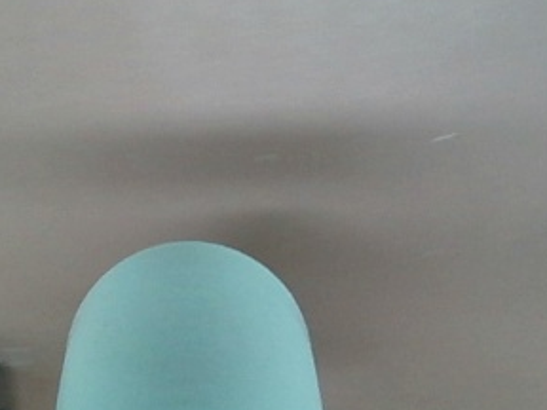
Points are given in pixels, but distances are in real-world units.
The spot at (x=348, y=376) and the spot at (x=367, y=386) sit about 11 millimeters from each other.
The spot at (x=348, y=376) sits 385 millimeters from the camera.
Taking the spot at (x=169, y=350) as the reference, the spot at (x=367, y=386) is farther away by 227 millimeters.
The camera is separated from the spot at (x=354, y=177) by 367 millimeters.
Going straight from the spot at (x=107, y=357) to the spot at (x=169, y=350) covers 16 millimeters.
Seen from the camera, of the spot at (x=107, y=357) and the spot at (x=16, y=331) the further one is the spot at (x=16, y=331).
